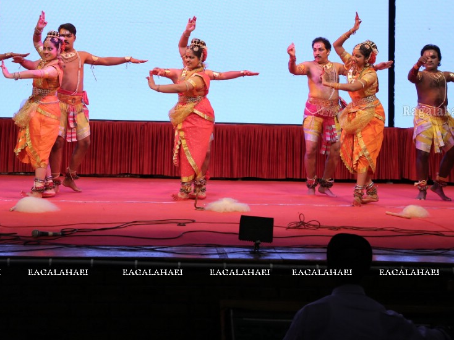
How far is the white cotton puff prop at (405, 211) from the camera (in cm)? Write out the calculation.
Edges: (385, 213), (426, 210)
Real span ≈ 34.2 cm
Span in pixels = sqrt((426 - 385)^2 + (213 - 210)^2) = 41 px
Focal length ≈ 640 px
Depth = focal length * real span / span in pixels = 640 * 34.2 / 41 = 533.9 cm
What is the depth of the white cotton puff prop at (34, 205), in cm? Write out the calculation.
Edges: (9, 209), (59, 209)
Real span ≈ 38.7 cm
Span in pixels = 59 - 9 = 50 px
Depth = focal length * real span / span in pixels = 640 * 38.7 / 50 = 495.4 cm
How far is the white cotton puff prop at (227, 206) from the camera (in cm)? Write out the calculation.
Edges: (204, 207), (249, 207)
Real span ≈ 37.8 cm
Span in pixels = 249 - 204 = 45 px
Depth = focal length * real span / span in pixels = 640 * 37.8 / 45 = 537.6 cm
